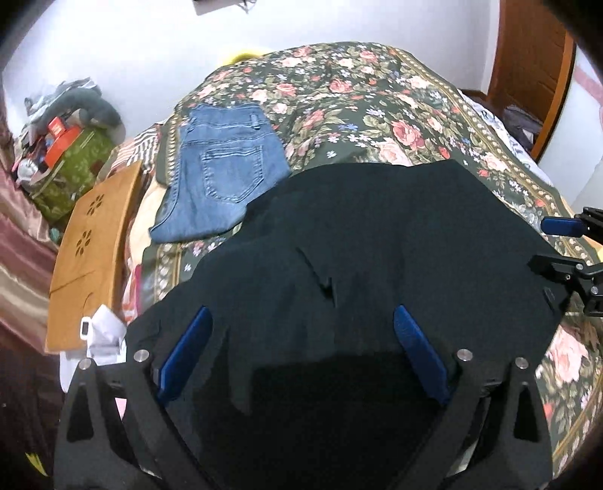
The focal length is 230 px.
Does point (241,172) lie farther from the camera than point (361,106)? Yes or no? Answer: Yes.
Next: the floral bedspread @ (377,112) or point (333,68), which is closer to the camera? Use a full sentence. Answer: Of the floral bedspread @ (377,112) and point (333,68), the shallower in depth is the floral bedspread @ (377,112).
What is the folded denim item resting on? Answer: It is resting on the bed's floral cover.
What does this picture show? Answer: Black robotic grippers with blue pads reach over a large black cloth on a bed with a floral cover, with folded denim, a wooden board-like item and other belongings nearby.
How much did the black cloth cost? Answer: The photo doesn't show its price, so I can't tell.
